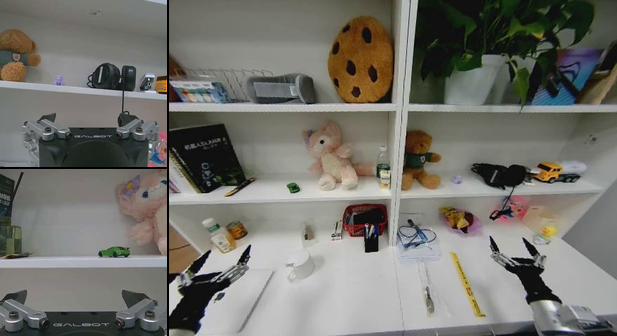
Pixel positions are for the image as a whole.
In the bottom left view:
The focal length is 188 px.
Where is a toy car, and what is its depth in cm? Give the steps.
Position in the image: (114, 251)
Endpoints: (99, 251), (129, 251)
Size in the image = 129 − 99 = 30 px
Real size ≈ 7.6 cm
Distance from the camera = focal length × real size / size in the image = 188 × 7.6 / 30 = 47.6 cm
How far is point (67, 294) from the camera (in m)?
0.668
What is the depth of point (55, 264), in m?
0.425
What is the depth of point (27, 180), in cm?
67.6
